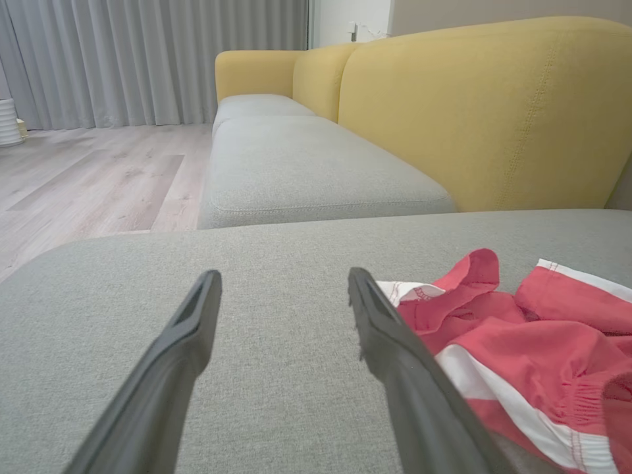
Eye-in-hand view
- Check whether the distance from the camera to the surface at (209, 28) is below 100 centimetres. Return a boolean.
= false
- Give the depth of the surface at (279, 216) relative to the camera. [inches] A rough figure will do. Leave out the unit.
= 25
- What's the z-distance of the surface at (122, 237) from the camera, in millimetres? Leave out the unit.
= 443
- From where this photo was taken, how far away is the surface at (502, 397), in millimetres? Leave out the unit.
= 196
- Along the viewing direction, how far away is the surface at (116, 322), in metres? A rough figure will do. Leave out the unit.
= 0.27
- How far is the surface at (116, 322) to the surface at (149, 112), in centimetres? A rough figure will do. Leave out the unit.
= 375
